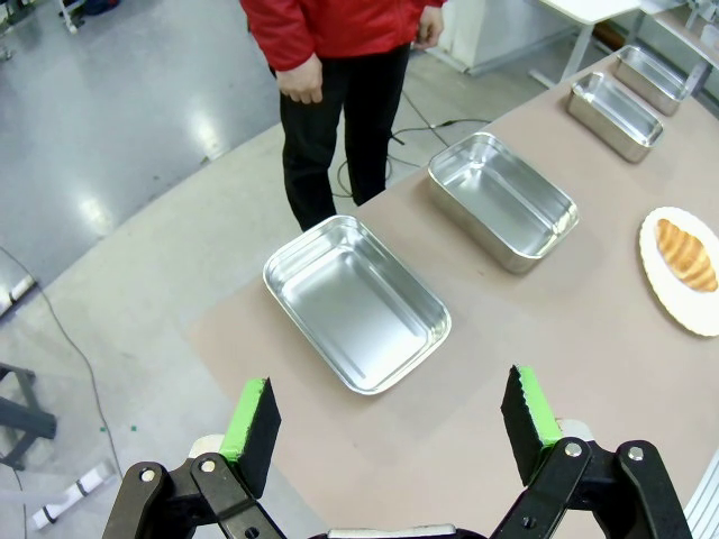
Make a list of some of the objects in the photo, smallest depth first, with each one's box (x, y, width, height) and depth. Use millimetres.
white plate: [639, 207, 80, 130], 445 mm
croissant: [656, 219, 63, 73], 458 mm
silver metal tray: [264, 216, 186, 178], 458 mm
silver metal tray: [429, 133, 150, 141], 529 mm
silver metal tray: [567, 73, 97, 90], 648 mm
silver metal tray: [616, 46, 73, 70], 716 mm
gray stool: [0, 363, 56, 108], 1054 mm

